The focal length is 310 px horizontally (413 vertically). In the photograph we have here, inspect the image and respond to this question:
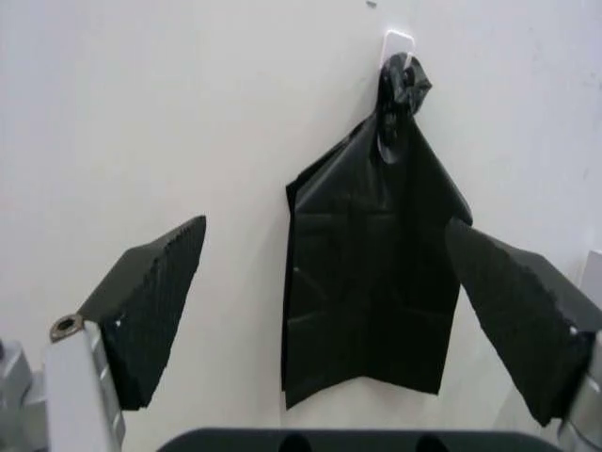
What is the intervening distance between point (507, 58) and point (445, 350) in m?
0.39

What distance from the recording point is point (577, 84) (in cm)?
55.9

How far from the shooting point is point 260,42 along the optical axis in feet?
1.36

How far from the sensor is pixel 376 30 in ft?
1.48

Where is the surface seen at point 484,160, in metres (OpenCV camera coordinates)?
(0.333, -0.092, 0.542)

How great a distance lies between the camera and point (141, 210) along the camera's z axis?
418 mm

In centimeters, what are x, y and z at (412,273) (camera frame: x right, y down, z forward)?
(19.1, 5.6, 51.2)

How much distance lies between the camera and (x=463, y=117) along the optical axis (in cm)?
51.4

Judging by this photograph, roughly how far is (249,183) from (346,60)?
0.648 ft

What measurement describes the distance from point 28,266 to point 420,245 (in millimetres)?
568

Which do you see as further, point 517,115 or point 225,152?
point 517,115

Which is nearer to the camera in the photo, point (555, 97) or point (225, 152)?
point (225, 152)

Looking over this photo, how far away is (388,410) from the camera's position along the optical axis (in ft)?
1.98

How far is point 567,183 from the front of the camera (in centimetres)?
59.6

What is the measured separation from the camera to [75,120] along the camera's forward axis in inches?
14.87

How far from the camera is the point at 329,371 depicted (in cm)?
52.0

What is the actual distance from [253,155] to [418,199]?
0.27 meters

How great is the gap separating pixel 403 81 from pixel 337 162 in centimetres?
12.9

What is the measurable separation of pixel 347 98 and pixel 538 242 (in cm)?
46.5

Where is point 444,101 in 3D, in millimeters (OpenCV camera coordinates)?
(241, -159, 501)

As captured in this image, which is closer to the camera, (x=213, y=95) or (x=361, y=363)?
(x=213, y=95)
